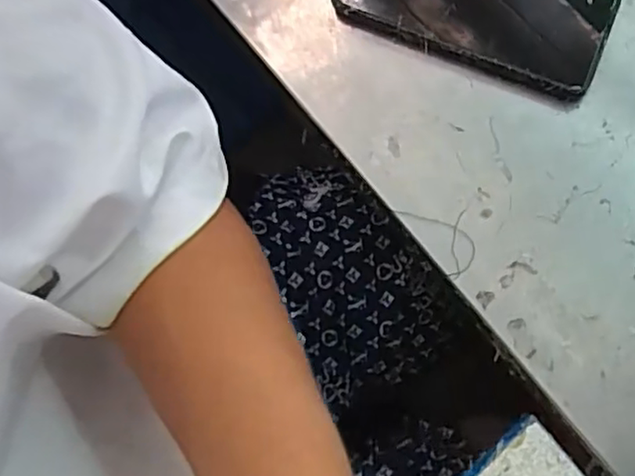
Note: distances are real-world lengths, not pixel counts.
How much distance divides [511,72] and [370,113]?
8.8cm

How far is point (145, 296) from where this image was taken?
287mm

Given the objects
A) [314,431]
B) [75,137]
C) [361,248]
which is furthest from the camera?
[361,248]

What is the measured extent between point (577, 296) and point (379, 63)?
180 mm

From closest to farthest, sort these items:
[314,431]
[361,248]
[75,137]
[314,431], [75,137], [361,248]

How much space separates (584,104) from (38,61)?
0.267 m

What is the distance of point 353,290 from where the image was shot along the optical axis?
48.9 centimetres

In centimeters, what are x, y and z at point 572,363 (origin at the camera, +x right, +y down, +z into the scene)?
(13.5, 6.7, 31.8)

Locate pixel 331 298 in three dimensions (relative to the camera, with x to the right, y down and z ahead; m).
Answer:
(0.015, 0.044, 0.487)

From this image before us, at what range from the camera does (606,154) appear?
0.332m

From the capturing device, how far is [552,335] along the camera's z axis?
0.322 metres

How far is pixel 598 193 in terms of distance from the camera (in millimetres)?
328

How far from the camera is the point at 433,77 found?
1.187 ft

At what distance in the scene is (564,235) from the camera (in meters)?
0.329

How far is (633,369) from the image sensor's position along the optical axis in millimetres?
311

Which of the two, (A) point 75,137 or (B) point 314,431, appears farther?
(A) point 75,137

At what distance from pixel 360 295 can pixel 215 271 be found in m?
0.219

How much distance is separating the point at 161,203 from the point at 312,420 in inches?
4.41

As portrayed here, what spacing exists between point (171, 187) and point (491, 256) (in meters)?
0.165

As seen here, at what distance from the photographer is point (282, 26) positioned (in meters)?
0.389

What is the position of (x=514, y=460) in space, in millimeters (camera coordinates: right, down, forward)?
(103, 116, 325)

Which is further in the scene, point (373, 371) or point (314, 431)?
point (373, 371)
